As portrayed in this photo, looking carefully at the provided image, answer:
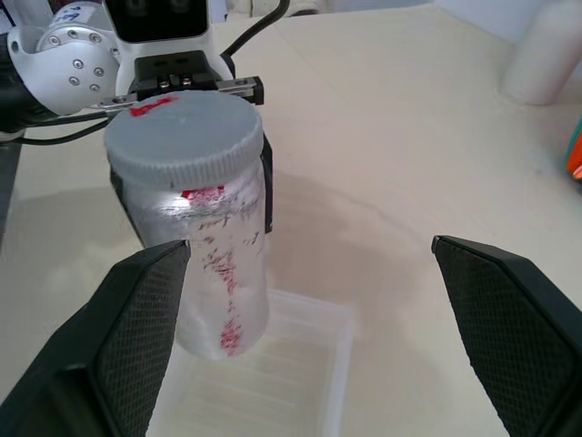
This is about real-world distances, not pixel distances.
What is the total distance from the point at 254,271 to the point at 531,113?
499 millimetres

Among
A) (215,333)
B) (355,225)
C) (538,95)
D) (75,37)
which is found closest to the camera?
(215,333)

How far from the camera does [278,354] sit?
0.235m

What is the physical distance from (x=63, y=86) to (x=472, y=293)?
25.2 centimetres

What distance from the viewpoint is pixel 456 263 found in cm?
9.1

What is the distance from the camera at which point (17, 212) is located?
1.048 ft

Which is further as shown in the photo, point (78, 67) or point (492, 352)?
point (78, 67)

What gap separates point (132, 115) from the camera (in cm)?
11.7

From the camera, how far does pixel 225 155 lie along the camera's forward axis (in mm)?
101

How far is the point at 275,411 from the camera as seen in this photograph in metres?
0.211

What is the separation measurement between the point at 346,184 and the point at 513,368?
0.980ft

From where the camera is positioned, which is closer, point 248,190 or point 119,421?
point 119,421

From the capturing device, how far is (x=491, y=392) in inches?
2.97

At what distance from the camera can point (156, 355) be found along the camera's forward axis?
7.7cm

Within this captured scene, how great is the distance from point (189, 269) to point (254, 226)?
0.026 m

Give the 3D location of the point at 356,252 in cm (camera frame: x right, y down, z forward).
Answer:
(6.2, 2.9, 30.0)

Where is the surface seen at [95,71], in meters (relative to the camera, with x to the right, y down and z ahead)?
(-0.117, -0.092, 0.224)

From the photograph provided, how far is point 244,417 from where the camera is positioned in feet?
0.686

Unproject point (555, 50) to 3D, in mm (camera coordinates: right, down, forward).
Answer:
(342, -209, 442)

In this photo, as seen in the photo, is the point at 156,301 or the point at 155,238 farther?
the point at 155,238

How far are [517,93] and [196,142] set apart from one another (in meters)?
0.539

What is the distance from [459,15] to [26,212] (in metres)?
0.825

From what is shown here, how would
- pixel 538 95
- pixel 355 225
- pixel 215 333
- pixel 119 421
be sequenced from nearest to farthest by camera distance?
pixel 119 421 → pixel 215 333 → pixel 355 225 → pixel 538 95
